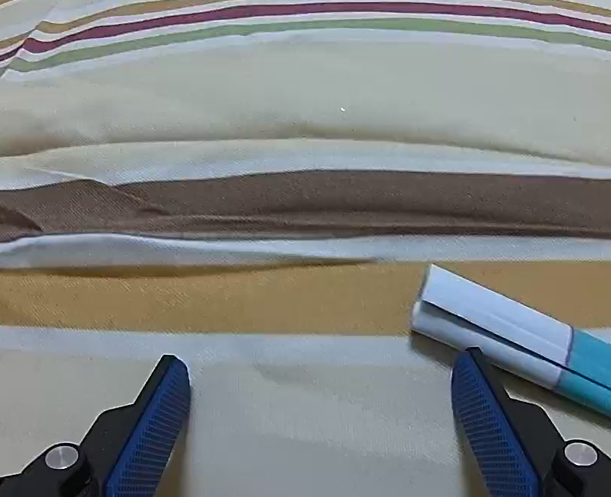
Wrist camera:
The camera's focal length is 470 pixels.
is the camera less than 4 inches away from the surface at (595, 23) nope
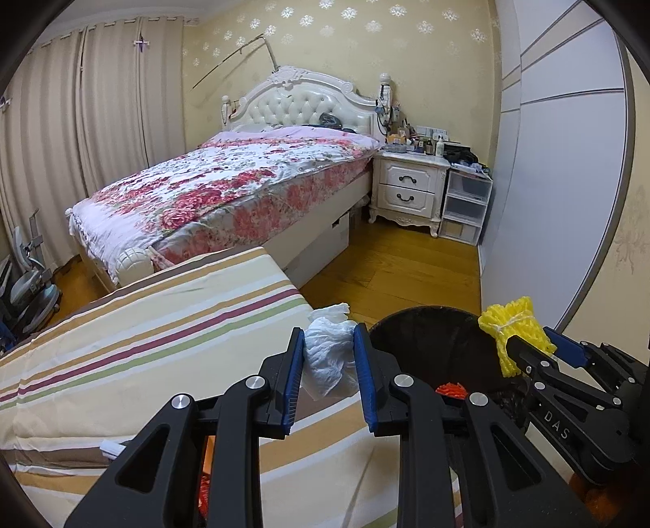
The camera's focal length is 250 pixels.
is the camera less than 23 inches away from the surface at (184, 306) yep
